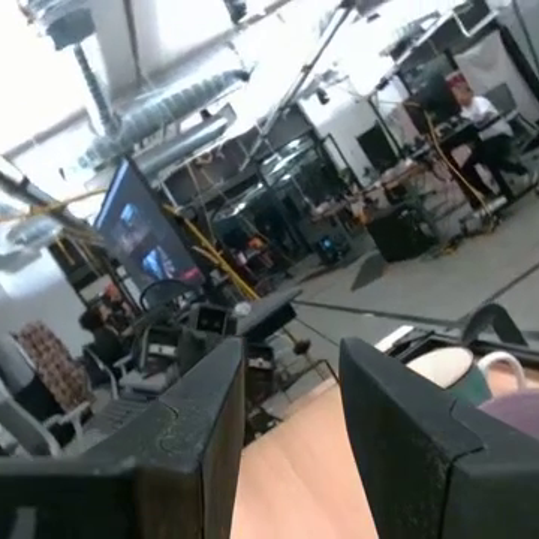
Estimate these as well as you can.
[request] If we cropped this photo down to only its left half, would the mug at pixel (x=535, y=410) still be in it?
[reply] no
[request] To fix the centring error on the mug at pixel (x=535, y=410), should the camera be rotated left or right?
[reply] right
